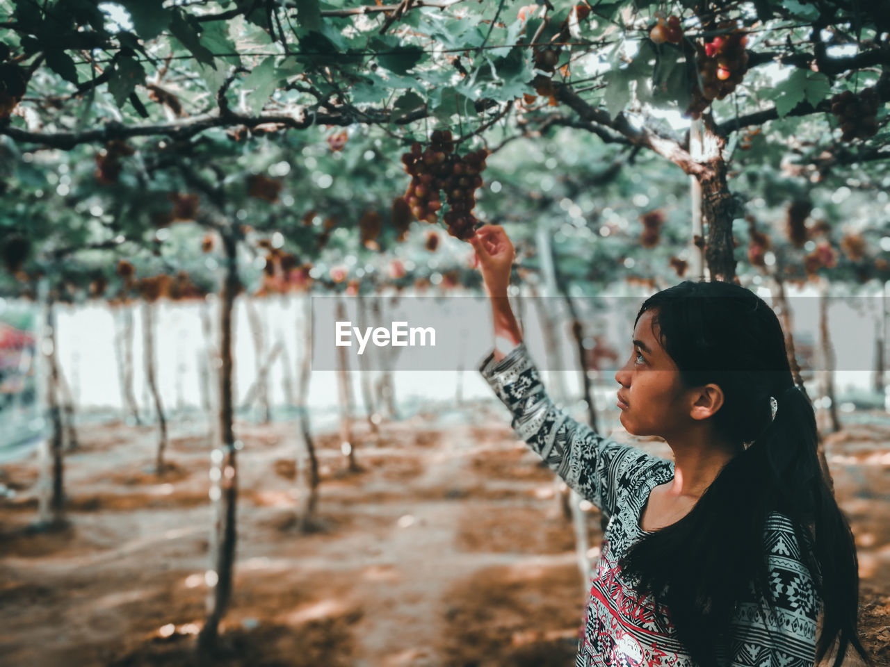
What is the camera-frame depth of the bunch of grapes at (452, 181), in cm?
147.3
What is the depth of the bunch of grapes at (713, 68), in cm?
128.2
